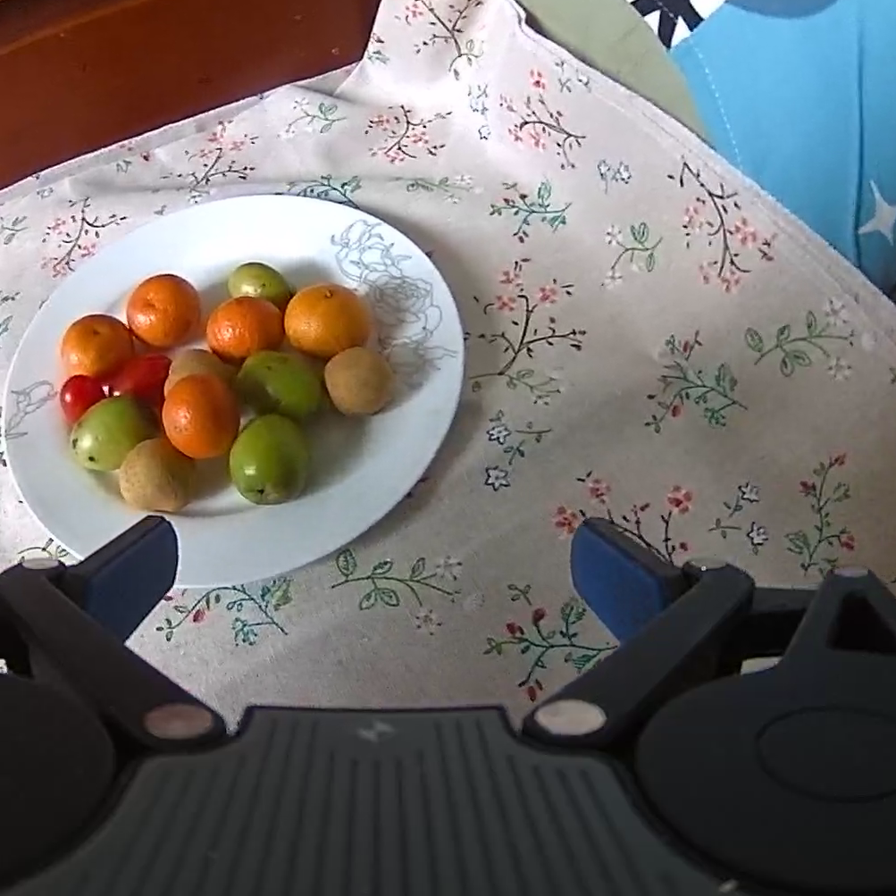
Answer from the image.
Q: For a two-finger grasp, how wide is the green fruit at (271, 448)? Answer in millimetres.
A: The green fruit at (271, 448): about 28 millimetres.
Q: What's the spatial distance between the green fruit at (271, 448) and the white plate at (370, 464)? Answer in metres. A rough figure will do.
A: About 0.04 metres, straight-line.
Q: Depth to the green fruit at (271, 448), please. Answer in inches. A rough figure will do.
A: Estimated at 9 inches.
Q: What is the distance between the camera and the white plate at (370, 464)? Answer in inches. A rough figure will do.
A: Depth: 10 inches.
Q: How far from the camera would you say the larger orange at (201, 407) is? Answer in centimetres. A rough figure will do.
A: About 23 centimetres from the camera.
